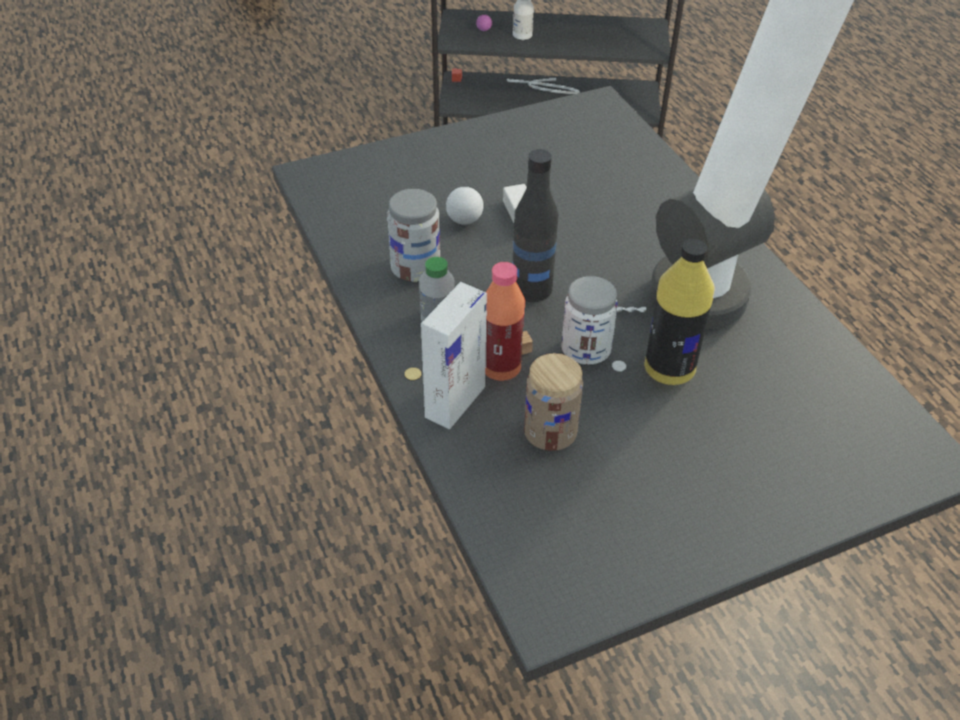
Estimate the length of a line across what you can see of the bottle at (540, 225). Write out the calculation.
Actual size: about 5.8 cm
Edges: (514, 224), (557, 226)
Apparent size = sqrt((557 - 514)^2 + (226 - 224)^2) = 43 px
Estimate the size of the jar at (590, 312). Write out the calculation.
Actual size: about 11.9 cm
Edges: (585, 363), (594, 276)
Apparent size = sqrt((594 - 585)^2 + (363 - 276)^2) = 87 px
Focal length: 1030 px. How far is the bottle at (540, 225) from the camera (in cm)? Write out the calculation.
Depth = focal length * actual size / apparent size = 1030 * 5.8 / 43 = 138.9 cm
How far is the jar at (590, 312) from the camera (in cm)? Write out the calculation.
Depth = focal length * actual size / apparent size = 1030 * 11.9 / 87 = 140.9 cm
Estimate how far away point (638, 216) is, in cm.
162.4
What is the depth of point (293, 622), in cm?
208.9
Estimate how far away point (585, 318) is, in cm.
133.4
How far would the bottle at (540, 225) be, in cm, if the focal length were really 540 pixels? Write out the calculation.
Depth = focal length * actual size / apparent size = 540 * 5.8 / 43 = 72.8 cm
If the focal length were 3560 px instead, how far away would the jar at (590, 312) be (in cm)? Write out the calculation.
Depth = focal length * actual size / apparent size = 3560 * 11.9 / 87 = 486.9 cm
